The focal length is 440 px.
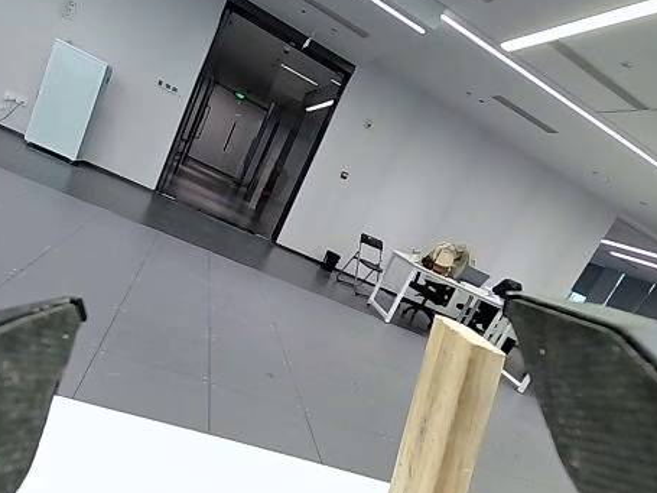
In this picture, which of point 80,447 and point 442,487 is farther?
point 80,447

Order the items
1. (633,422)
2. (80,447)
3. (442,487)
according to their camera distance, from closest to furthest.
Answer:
(633,422) < (442,487) < (80,447)

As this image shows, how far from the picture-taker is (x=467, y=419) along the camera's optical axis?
17.5 cm

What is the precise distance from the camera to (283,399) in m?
2.128

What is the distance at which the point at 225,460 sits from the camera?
383 mm

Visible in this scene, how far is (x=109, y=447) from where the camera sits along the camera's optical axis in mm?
339

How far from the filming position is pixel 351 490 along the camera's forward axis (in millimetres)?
421

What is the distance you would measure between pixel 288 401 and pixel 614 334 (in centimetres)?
221.5

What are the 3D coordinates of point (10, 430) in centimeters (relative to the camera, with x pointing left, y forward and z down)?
(5.2, 6.8, 3.0)

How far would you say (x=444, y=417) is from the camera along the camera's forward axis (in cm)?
17.9

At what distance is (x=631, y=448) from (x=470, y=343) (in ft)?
0.388

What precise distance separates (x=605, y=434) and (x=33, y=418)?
0.095 m

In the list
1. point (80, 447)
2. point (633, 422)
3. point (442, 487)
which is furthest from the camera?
point (80, 447)

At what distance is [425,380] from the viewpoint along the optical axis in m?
0.203

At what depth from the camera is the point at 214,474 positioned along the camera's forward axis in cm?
35.9

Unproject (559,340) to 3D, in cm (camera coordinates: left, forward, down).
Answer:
(-4.0, 7.6, 1.7)

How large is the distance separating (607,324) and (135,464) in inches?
14.53

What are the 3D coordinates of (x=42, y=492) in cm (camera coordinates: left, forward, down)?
(19.3, 27.6, 16.6)

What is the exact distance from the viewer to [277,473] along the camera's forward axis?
39.6 cm

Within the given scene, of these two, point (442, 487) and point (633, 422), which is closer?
point (633, 422)
